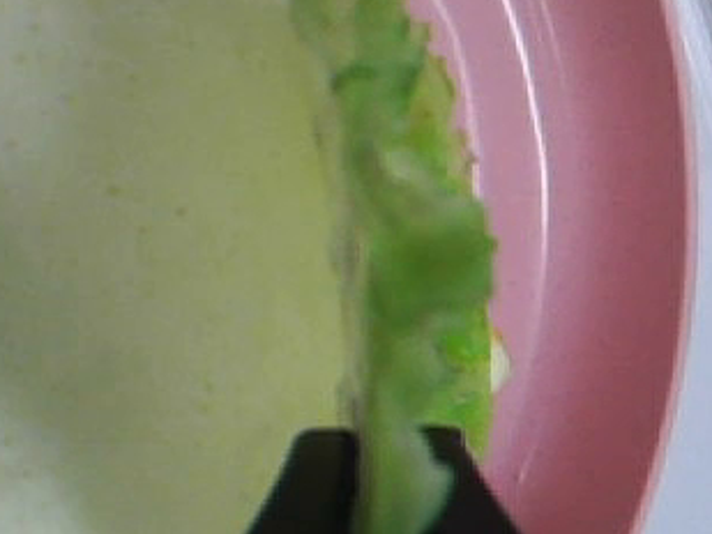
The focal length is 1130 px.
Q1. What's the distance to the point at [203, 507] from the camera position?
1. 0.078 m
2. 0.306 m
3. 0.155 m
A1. 3

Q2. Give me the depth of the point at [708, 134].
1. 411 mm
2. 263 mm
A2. 2

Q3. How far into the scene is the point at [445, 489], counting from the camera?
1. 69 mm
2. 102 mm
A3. 2

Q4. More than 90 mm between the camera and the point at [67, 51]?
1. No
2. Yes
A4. 2

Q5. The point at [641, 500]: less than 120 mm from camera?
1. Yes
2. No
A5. 2

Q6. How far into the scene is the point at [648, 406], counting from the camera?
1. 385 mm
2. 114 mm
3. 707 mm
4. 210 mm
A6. 4

